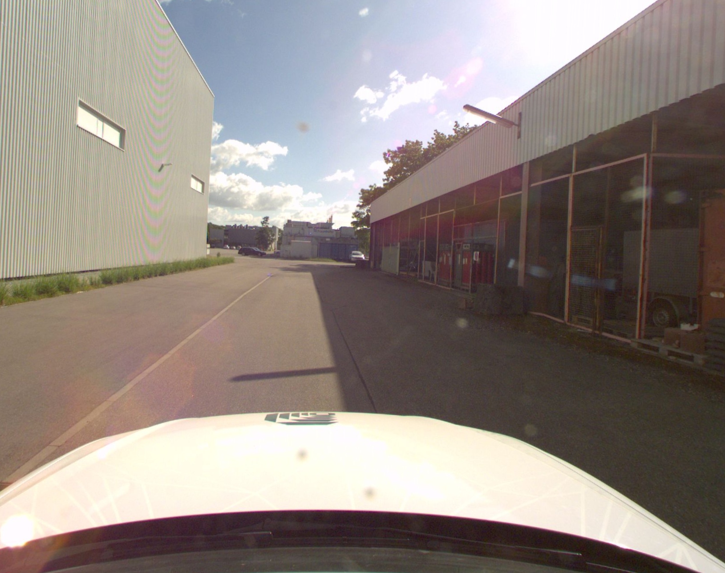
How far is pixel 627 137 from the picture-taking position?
14445 mm

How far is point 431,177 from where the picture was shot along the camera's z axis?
19980mm

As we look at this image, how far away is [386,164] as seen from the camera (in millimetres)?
47568

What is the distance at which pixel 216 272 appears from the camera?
76.4 ft

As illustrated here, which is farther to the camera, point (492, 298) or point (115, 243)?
point (115, 243)

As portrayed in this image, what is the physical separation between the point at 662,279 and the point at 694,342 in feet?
10.7

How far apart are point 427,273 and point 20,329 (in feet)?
56.9

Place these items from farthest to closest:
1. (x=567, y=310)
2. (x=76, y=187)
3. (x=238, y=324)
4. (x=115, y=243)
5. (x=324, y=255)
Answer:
(x=324, y=255), (x=115, y=243), (x=76, y=187), (x=567, y=310), (x=238, y=324)

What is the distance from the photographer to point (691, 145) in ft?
47.3

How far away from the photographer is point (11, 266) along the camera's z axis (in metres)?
11.4

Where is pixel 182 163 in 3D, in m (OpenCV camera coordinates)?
(-12.40, -8.24, 27.33)

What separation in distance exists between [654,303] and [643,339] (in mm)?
2520

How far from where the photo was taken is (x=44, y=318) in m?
7.34

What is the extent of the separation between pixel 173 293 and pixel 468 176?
417 inches

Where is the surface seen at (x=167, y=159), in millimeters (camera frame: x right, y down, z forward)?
(-12000, -7619, 24258)

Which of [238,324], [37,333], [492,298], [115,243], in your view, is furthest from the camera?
[115,243]

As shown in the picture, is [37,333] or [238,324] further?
[238,324]

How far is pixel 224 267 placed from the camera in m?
29.1

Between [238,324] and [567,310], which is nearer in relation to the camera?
[238,324]

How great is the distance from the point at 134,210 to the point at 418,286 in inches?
563

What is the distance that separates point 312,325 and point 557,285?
6.11 meters

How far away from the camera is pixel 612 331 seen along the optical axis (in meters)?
9.36

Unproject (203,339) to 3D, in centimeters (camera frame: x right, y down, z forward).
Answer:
(-279, 90, 720)
